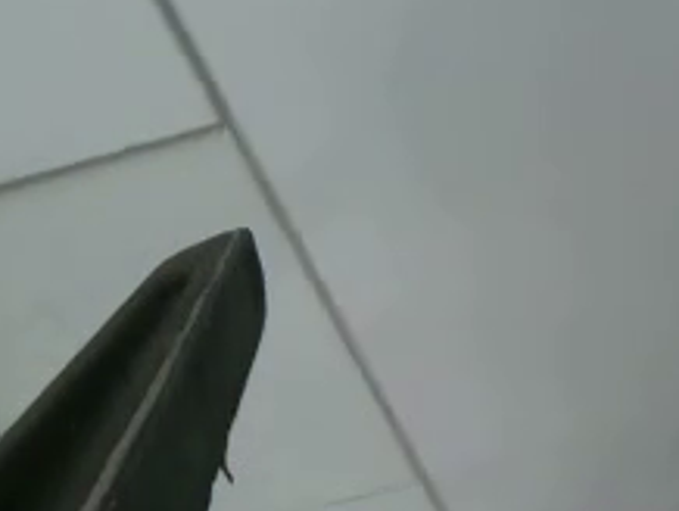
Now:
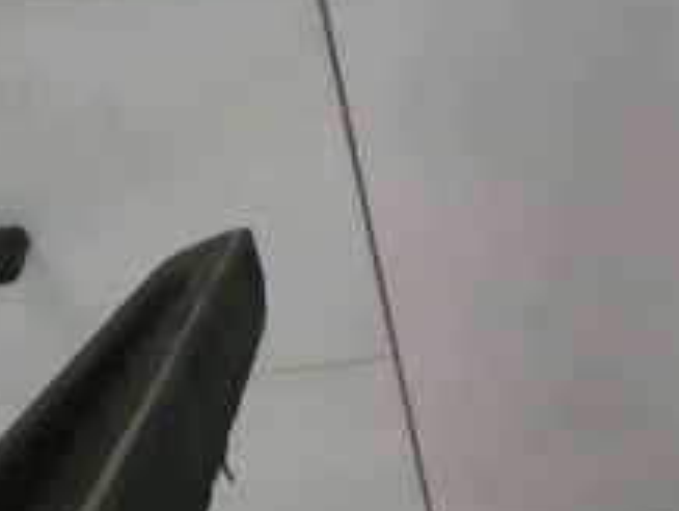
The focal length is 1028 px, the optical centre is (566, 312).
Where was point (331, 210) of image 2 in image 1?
[318, 359]
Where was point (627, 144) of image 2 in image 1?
[626, 236]
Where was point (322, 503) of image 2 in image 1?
out of view
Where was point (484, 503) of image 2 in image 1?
out of view
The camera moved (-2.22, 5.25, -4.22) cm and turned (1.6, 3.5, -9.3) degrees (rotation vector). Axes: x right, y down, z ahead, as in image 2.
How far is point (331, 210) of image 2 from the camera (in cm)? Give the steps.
Same point in image 1: (318, 359)
Lens distortion: small
Without the rotation = (318, 359) rotated by (-1.6, -3.5, 9.3) degrees = (244, 342)
Disparity in y = 342 - 210 = 132 px
Pixels from centre = 342 - 312 = 30 px
Depth = (focal length * move down - pixels from centre * move ahead) / disparity = (1028 * 5.25 - 30 * (-4.22)) / 132 = (5397 - (-126.6)) / 132 = 5523.6 / 132 = 41.8 cm
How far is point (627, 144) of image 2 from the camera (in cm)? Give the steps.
Same point in image 1: (626, 236)
Lens distortion: small
Without the rotation = (626, 236) rotated by (-1.6, -3.5, 9.3) degrees = (572, 270)
Disparity in y = 270 - 144 = 126 px
Pixels from centre = 270 - 312 = -42 px
Depth = (focal length * move down - pixels from centre * move ahead) / disparity = (1028 * 5.25 - (-42) * (-4.22)) / 126 = (5397 - 177.24) / 126 = 5219.76 / 126 = 41.4 cm
